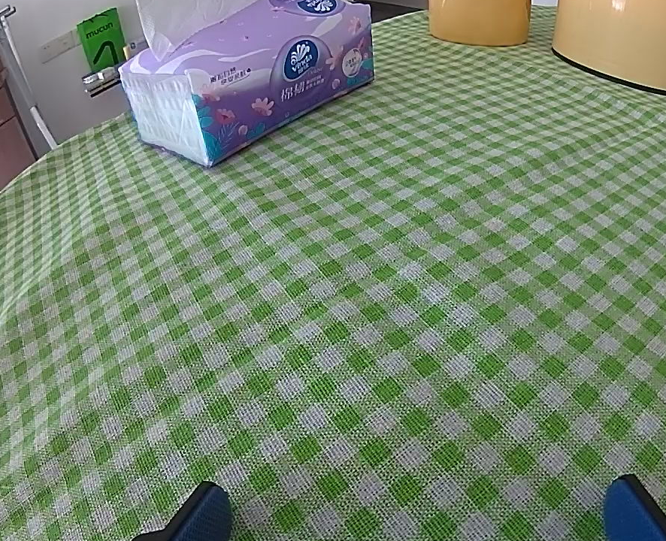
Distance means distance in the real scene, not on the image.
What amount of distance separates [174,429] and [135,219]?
0.424ft

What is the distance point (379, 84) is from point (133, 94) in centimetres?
16.0

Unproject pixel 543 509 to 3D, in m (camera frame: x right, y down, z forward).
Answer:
(0.052, 0.060, 0.096)

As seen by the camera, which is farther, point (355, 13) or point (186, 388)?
point (355, 13)

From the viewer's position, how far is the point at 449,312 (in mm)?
149

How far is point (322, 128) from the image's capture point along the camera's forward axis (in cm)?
25.6

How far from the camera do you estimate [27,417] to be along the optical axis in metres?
0.146

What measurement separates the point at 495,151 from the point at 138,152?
0.224m

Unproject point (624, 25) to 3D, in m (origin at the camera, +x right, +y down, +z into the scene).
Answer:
(0.199, -0.196, 0.259)

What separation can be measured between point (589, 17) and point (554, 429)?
0.323 meters

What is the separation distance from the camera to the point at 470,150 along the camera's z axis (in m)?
0.222

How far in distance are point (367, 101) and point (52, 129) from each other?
2.104m

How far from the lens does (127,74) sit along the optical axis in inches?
9.91

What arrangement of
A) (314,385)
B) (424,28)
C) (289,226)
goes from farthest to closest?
(424,28) → (289,226) → (314,385)

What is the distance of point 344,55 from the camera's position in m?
0.251

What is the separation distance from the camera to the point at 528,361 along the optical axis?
0.426ft

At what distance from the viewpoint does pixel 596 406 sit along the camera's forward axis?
0.375 feet

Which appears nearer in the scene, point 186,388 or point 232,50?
point 186,388

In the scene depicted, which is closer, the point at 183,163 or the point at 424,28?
the point at 183,163

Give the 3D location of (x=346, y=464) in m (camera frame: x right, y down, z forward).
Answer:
(0.003, 0.052, 0.116)

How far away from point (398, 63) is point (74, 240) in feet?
0.819

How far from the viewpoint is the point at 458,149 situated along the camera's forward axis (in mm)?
225

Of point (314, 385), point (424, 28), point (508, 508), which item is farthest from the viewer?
point (424, 28)
